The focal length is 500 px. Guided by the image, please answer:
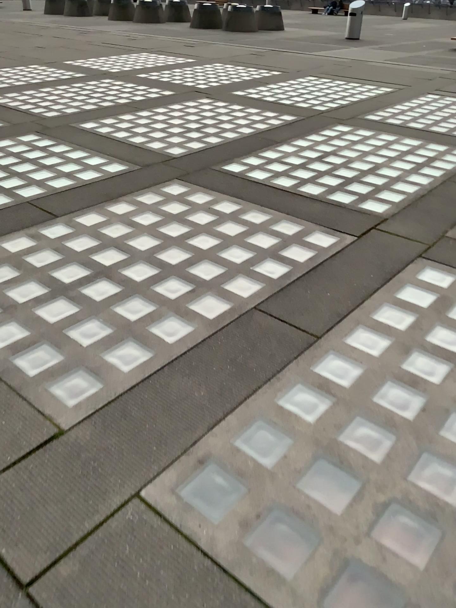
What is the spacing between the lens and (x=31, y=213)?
140 inches

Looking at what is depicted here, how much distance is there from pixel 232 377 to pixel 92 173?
9.43 feet

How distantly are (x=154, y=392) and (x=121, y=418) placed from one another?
0.18 meters

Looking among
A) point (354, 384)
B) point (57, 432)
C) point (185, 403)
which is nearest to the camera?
point (57, 432)

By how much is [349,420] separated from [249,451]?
1.36 feet

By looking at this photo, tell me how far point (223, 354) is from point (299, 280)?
2.58 feet

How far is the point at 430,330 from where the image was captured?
2.42 metres

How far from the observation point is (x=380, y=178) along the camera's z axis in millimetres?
4344

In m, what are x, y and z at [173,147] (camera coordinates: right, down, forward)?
(-0.53, -1.48, 4.98)

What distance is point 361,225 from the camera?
349cm

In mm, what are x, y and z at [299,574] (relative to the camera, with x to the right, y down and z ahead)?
(202, 775, 1406)

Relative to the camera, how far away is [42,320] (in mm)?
2441

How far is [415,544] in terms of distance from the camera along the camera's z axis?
1.50 meters

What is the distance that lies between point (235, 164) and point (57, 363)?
9.65 feet

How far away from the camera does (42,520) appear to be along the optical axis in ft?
5.00

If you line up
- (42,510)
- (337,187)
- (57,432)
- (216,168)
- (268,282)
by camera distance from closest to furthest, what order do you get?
(42,510) < (57,432) < (268,282) < (337,187) < (216,168)

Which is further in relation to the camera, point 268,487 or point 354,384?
point 354,384

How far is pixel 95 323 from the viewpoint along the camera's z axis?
2443 mm

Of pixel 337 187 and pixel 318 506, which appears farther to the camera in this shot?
pixel 337 187

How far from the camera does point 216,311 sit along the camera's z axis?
254 cm

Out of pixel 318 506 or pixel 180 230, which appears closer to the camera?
pixel 318 506

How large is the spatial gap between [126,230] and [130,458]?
1.94 metres

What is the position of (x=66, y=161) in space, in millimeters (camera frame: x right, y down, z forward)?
(-1451, -1228, 4547)
